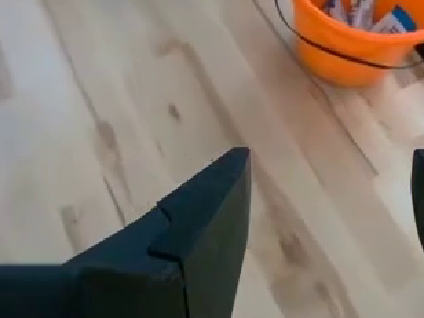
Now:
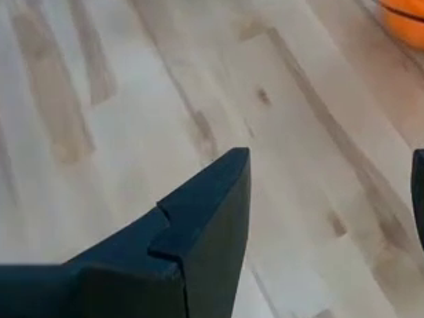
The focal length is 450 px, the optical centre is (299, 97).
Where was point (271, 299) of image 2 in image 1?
hidden
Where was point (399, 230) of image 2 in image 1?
[299, 248]
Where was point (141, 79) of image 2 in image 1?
[43, 83]
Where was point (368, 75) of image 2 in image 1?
[279, 100]
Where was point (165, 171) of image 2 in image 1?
[62, 181]
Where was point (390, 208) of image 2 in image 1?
[290, 227]
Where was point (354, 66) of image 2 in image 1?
[267, 91]
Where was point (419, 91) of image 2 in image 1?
[325, 119]
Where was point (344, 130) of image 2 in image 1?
[253, 150]
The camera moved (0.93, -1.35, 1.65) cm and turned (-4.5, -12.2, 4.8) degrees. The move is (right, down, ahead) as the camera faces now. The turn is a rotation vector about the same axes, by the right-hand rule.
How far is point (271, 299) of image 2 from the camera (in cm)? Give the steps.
Same point in image 1: hidden, so can't triangulate
Estimated depth ≈ 37.3 cm
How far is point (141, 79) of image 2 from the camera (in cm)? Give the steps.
Same point in image 1: (43, 83)
Lens distortion: small
With the camera's turn undone = (43, 83) rotated by (4.5, 12.2, -4.8) degrees = (155, 66)
Parallax in x = 155 - 141 = 14 px
Pixels from centre = 155 - 299 = -144 px
Depth = (focal length · move right - pixels from centre · move ahead) / parallax = (450 · 0.93 - (-144) · 1.65) / 14 = (418.5 - (-237.6)) / 14 = 656.1 / 14 = 46.9 cm
